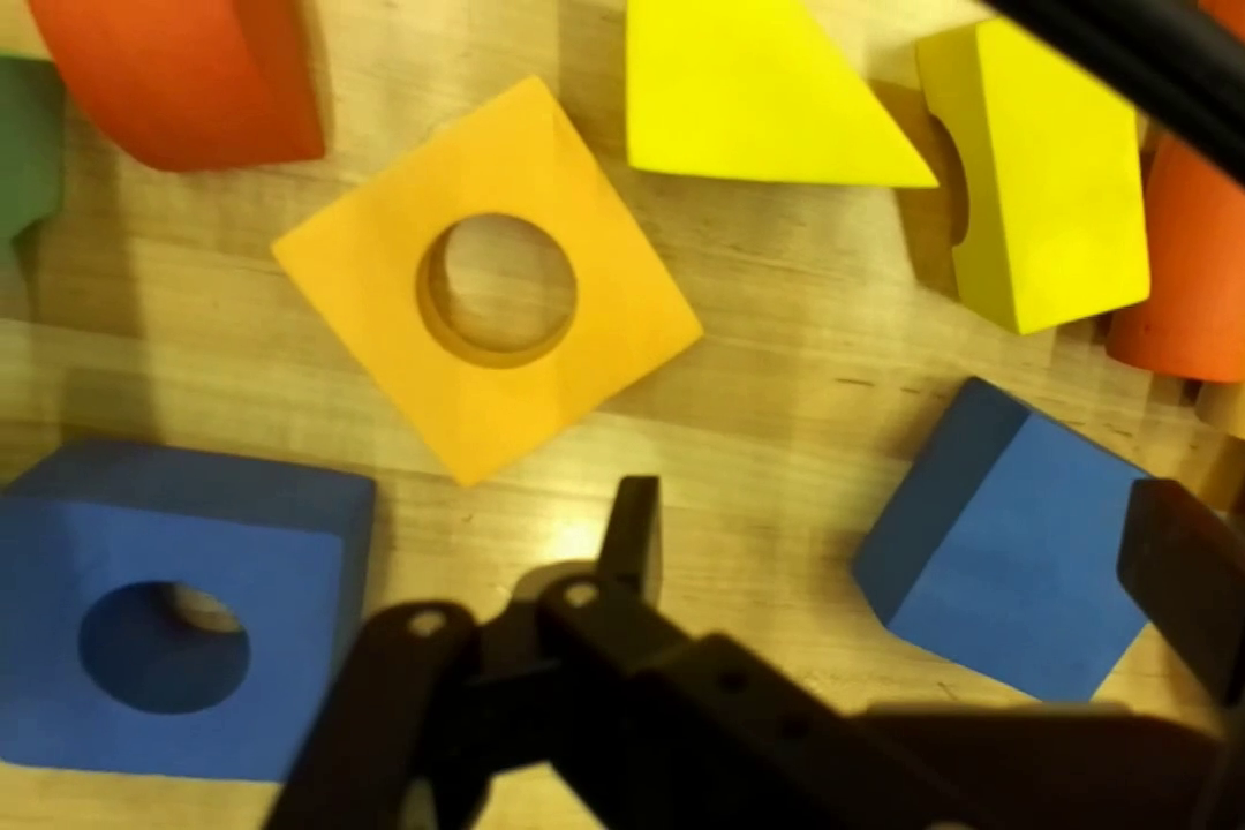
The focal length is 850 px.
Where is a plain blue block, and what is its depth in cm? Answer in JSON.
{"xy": [1025, 566], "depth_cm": 24.4}
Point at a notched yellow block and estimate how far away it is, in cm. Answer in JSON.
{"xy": [1068, 185], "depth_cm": 20.8}
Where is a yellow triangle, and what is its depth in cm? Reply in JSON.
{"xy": [749, 104], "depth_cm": 19.2}
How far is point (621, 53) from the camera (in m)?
0.22
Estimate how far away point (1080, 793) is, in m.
0.08
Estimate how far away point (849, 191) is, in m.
0.24
